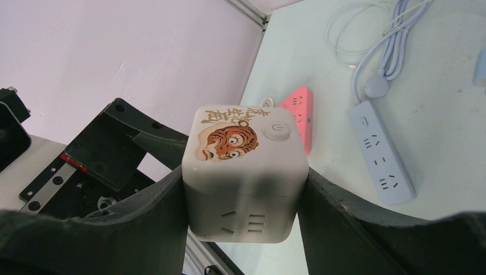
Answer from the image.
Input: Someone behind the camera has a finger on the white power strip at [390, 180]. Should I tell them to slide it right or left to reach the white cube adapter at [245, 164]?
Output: Left.
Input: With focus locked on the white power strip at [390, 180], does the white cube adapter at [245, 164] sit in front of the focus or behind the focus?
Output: In front of the focus.
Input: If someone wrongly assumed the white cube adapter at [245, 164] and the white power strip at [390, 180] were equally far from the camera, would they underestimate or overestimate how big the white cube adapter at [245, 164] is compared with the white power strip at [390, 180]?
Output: Overestimate.
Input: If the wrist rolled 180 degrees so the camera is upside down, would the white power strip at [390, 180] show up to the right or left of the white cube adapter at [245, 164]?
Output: Left.
